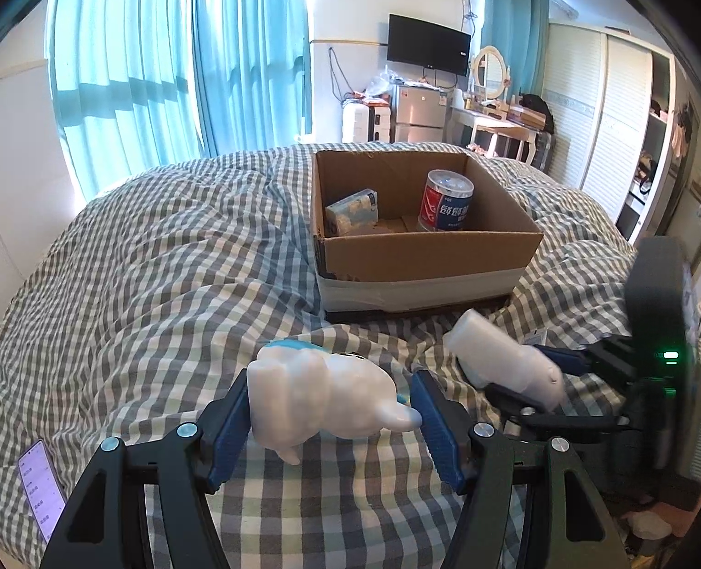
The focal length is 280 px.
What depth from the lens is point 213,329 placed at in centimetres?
16.8

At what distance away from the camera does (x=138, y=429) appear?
10.8 centimetres

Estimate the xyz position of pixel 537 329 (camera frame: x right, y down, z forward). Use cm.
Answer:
(20.7, 4.6, 26.1)

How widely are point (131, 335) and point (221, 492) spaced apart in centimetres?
14.6

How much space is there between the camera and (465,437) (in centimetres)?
6.9

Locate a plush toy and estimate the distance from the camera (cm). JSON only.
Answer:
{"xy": [322, 397], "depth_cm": 9.3}

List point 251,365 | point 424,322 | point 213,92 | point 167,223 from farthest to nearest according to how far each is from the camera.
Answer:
point 213,92 → point 167,223 → point 424,322 → point 251,365

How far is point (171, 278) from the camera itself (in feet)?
0.732

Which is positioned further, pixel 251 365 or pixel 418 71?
pixel 418 71

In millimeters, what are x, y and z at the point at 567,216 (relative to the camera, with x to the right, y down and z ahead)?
(384, -126, 383)

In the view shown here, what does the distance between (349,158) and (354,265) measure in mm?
188

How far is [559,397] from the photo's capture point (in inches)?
5.67

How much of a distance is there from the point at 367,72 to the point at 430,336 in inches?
90.06

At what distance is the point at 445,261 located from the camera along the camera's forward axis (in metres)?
0.231

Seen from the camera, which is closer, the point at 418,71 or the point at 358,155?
the point at 358,155

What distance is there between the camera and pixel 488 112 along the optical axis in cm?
184.2

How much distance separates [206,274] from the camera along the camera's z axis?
0.754ft

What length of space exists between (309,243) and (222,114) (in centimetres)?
218.3

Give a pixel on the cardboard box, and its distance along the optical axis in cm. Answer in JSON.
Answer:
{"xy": [419, 259], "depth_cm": 22.5}
